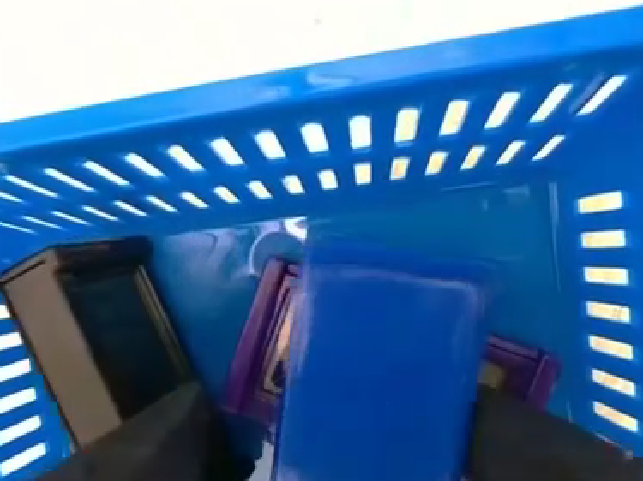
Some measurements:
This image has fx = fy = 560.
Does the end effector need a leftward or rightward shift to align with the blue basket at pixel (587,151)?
right
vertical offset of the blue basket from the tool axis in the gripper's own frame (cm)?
up: 4.7 cm
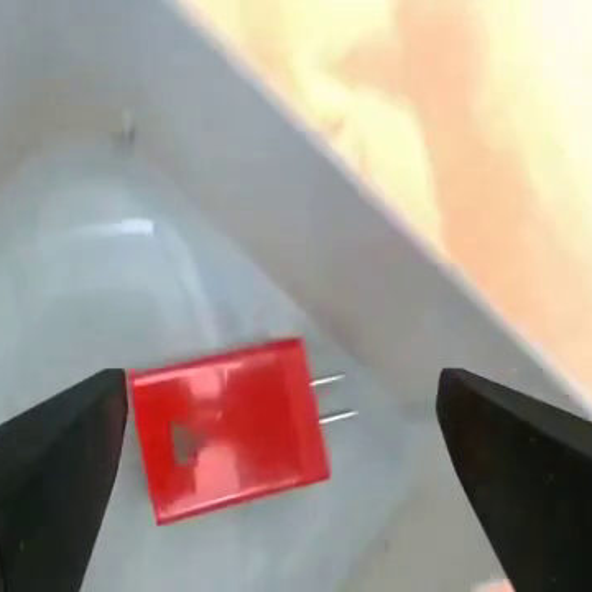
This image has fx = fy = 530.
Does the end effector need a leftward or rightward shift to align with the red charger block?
left
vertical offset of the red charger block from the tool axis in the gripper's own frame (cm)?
down: 3.1 cm
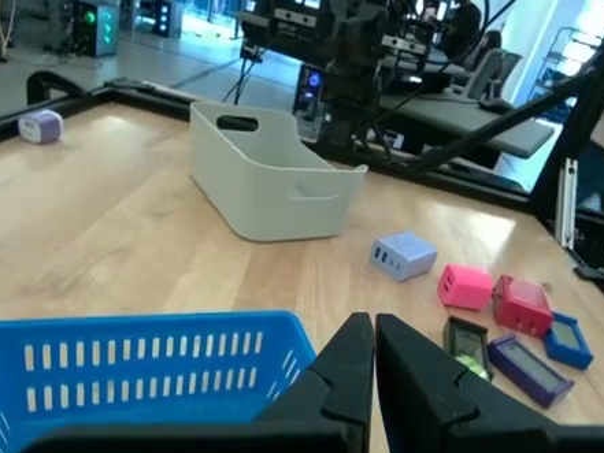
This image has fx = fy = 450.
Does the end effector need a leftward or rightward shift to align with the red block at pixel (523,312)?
right
